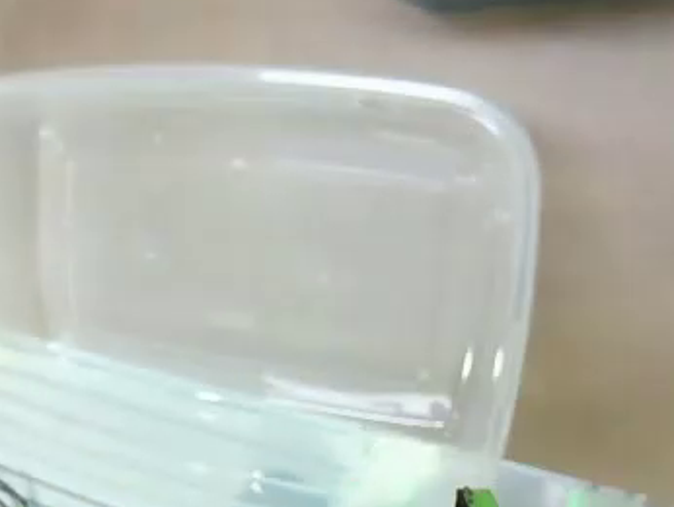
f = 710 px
Can you tell how far the spot at pixel column 226, row 229 is from the camera? Report lengths in centimetres. Answer: 40.1 centimeters
The spot at pixel column 256, row 190 is how far from the camera? Report lengths in centimetres. Answer: 39.2 centimeters
closest to cam between the spot at pixel column 269, row 307 and the spot at pixel column 659, row 225? Answer: The spot at pixel column 659, row 225
From the viewpoint of this shot, is the spot at pixel column 497, row 174 under 20 centimeters away? Answer: No
How far off is the spot at pixel column 359, row 408 from whoever took this picture? Report lengths in centimetres. Answer: 39.9 centimeters
What's the z-distance of the spot at pixel column 73, row 207 from the camera? Report lengths in centimetres. Answer: 42.8 centimeters
